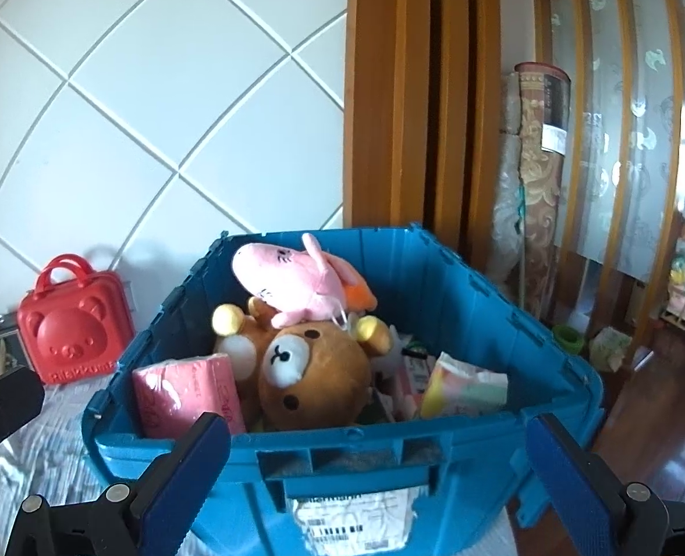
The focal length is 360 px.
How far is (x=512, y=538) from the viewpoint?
1.136 feet

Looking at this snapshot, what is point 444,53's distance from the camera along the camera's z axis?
0.83 meters

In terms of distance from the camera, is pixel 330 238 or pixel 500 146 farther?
pixel 500 146

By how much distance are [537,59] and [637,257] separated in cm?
90.3

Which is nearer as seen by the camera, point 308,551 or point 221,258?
point 308,551

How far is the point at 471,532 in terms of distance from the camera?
0.30 meters

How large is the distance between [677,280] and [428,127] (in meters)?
3.05

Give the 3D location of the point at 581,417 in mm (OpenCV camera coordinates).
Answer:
(186, 107, 220)

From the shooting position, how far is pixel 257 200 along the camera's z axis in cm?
91.2

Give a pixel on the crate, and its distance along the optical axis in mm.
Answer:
(326,439), 204 mm

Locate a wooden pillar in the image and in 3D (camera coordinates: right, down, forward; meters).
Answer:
[415, 87], at (0.175, -0.498, 0.824)

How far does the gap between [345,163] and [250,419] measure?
734 millimetres

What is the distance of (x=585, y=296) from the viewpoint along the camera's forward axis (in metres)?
1.32

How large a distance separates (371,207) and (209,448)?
882mm

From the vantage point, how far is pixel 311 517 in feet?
0.84

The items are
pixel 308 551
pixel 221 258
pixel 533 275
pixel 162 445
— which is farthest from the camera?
pixel 533 275

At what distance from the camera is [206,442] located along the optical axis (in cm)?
9.1

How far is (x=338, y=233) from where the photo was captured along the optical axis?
72.2cm

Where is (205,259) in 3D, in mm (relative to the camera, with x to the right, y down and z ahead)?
(-214, -32, 530)
